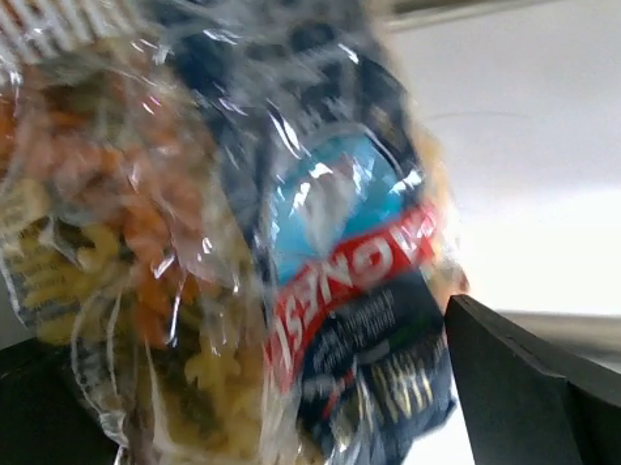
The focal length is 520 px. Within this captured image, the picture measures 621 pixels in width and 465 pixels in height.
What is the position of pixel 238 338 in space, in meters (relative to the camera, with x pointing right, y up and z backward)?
(-0.014, -0.020, -0.097)

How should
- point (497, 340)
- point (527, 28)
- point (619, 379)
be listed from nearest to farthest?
point (619, 379)
point (497, 340)
point (527, 28)

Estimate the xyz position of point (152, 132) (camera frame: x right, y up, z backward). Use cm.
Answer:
(-2.8, 1.8, -9.2)

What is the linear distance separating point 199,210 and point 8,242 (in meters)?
0.03

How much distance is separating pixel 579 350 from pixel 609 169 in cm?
14.6

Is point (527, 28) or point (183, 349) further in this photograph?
point (527, 28)

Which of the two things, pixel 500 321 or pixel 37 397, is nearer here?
pixel 37 397

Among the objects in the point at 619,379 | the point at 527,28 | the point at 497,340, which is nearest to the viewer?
the point at 619,379

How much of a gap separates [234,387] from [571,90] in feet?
0.86

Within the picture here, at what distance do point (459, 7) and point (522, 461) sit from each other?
0.21m

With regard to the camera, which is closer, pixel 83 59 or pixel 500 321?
pixel 83 59

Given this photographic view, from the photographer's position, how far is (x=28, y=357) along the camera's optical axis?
0.09 meters

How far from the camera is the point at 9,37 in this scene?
0.09 m

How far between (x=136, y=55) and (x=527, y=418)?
97 millimetres

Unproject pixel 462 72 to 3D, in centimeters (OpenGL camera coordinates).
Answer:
(8.8, 9.3, -29.8)

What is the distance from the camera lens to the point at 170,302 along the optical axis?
0.09 meters

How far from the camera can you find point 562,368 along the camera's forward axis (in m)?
0.09

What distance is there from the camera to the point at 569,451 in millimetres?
76

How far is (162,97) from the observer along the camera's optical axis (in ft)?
0.30

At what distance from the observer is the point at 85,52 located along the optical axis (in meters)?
0.09

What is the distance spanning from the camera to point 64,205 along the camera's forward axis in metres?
0.09

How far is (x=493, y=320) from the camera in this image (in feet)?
0.39

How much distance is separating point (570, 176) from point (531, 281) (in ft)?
0.24
